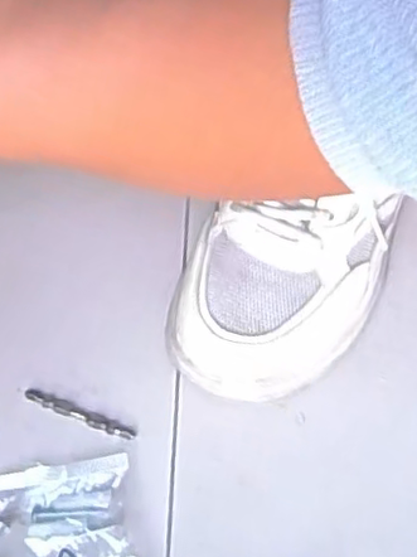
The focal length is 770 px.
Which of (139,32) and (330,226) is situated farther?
(330,226)

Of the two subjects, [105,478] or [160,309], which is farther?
[160,309]

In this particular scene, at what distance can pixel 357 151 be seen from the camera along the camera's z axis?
0.653 feet

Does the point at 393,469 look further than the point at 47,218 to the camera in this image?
No

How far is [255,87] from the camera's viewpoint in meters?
0.21

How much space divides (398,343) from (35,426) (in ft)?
0.67

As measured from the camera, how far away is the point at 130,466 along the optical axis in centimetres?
39.5

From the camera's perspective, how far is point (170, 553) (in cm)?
38.5

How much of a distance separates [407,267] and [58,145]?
268mm

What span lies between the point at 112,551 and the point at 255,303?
0.454 ft

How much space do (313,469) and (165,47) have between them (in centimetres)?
25.5

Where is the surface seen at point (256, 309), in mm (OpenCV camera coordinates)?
(24, 15, 389)

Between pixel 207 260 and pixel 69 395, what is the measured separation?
10.4 centimetres

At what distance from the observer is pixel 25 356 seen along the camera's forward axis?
1.398 ft

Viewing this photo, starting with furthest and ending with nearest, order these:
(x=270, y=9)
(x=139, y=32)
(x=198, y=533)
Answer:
(x=198, y=533) > (x=139, y=32) > (x=270, y=9)

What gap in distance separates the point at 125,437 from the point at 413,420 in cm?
15.6

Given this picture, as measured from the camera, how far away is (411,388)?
42.8 centimetres

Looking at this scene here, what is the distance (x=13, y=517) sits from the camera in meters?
0.38

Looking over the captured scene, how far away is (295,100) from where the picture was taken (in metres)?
0.21

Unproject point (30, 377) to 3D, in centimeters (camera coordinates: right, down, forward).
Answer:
(-9.7, 5.4, 42.0)

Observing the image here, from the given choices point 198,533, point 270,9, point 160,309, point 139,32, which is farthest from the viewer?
point 160,309

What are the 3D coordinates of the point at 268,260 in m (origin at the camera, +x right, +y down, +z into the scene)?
(0.031, -0.009, 0.394)

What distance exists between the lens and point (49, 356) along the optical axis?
42.6 centimetres
